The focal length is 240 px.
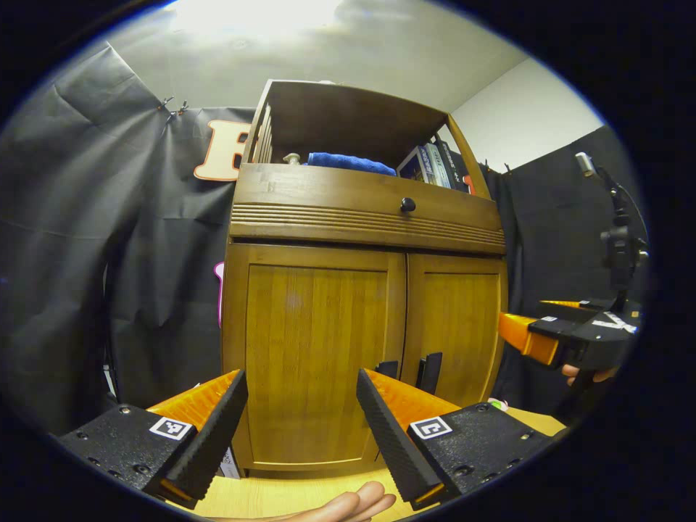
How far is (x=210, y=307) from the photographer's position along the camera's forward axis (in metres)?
0.588

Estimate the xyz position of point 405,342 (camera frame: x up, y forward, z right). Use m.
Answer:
(-0.145, 0.342, 0.097)

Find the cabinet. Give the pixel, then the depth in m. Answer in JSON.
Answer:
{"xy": [367, 217], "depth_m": 0.356}

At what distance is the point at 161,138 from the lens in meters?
0.522

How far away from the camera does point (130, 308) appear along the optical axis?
15.47 inches

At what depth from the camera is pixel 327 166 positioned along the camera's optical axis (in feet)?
1.268

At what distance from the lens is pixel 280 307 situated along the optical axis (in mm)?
302

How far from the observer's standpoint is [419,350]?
34.5 centimetres

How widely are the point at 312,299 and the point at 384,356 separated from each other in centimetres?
15.4

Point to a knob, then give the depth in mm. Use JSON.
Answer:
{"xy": [407, 204], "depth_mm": 359}

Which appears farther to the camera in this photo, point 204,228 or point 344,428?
point 204,228

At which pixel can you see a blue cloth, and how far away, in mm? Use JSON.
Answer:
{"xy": [340, 162], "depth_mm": 395}

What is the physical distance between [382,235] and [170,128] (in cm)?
93.3

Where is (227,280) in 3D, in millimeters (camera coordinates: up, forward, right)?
(-30, 282, -162)

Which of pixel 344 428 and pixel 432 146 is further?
pixel 432 146

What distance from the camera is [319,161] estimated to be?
0.384 meters

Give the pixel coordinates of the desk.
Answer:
(267, 500)

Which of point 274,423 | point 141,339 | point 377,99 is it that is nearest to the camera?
point 274,423

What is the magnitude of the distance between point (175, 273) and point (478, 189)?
877mm

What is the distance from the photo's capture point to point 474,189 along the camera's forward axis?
1.746 ft

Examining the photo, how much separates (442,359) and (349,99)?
0.759 metres
